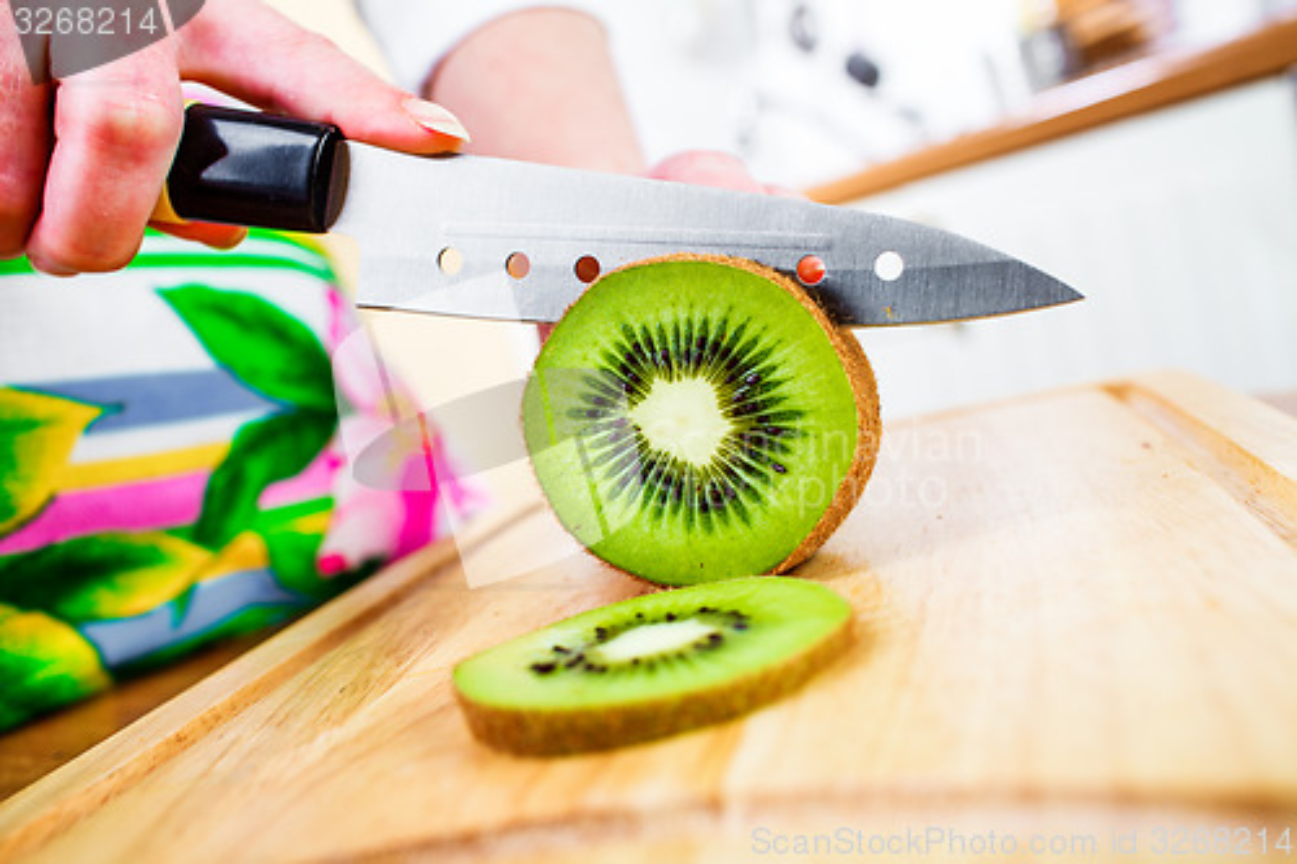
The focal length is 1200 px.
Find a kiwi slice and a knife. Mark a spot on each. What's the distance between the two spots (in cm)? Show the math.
Kiwi slice: at (652, 665), depth ≈ 15.0 cm
Knife: at (566, 229), depth ≈ 20.1 cm
Offset in the image plane ≈ 6.5 cm
Depth offset = 20.1 - 15.0 = 5.1 cm
Total distance = √(offset in the image plane² + depth offset²) = √(6.5² + 5.1²) = 8.3 cm
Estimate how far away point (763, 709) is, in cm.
14.1
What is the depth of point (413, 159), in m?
0.20
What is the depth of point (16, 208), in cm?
18.2
